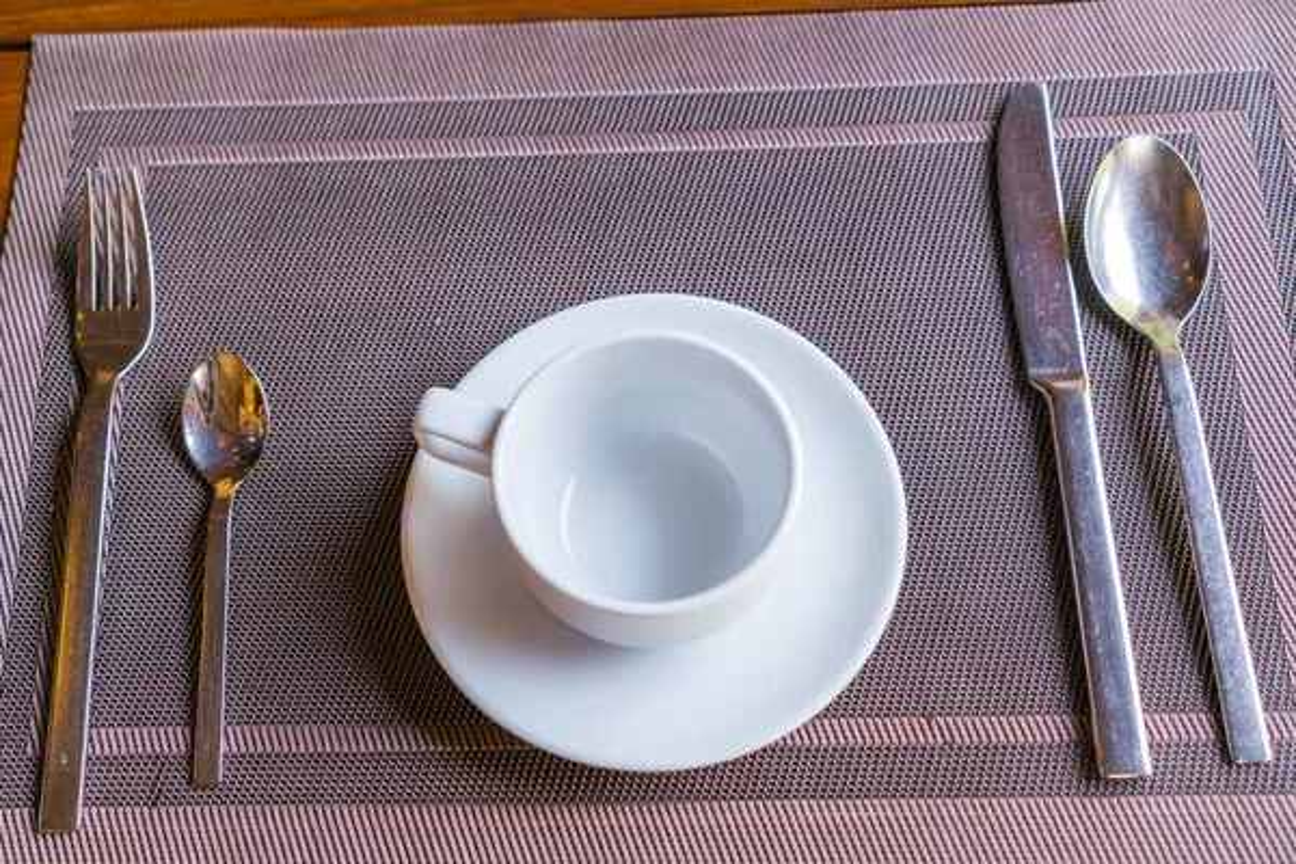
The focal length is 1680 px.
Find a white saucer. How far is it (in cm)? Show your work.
Pixel: (696, 675)
Endpoints: (433, 649), (903, 493)
Apparent span = √((903 − 433)² + (649 − 493)²) = 495 px
True span ≈ 13.3 cm
Distance = focal length × true span ÷ apparent span = 1680 × 13.3 ÷ 495 = 45.1 cm
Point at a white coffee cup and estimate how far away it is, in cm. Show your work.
Pixel: (636, 482)
Endpoints: (420, 405), (783, 538)
Apparent span = √((783 − 420)² + (538 − 405)²) = 387 px
True span ≈ 10.5 cm
Distance = focal length × true span ÷ apparent span = 1680 × 10.5 ÷ 387 = 45.6 cm
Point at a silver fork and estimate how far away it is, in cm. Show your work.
Pixel: (89, 461)
Endpoints: (57, 830), (115, 169)
Apparent span = √((115 − 57)² + (830 − 169)²) = 664 px
True span ≈ 20.4 cm
Distance = focal length × true span ÷ apparent span = 1680 × 20.4 ÷ 664 = 51.6 cm
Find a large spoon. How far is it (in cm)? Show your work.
Pixel: (1158, 305)
Endpoints: (1128, 141), (1253, 759)
Apparent span = √((1253 − 1128)² + (759 − 141)²) = 631 px
True span ≈ 19.3 cm
Distance = focal length × true span ÷ apparent span = 1680 × 19.3 ÷ 631 = 51.4 cm
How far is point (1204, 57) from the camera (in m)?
0.546
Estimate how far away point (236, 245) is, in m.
0.535
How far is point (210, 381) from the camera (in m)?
0.511
